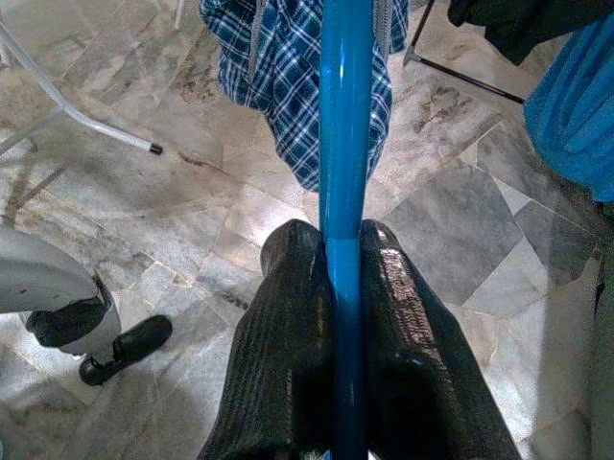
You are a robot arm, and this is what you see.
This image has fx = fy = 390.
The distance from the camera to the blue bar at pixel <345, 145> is 7.7 cm.
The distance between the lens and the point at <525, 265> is 97.5 cm.
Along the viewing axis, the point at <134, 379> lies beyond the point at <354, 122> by 68.0 cm.
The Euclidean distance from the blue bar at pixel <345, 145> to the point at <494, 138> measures 124.9 cm.
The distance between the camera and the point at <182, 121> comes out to 105.9 cm.
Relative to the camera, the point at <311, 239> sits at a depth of 8.1 cm.
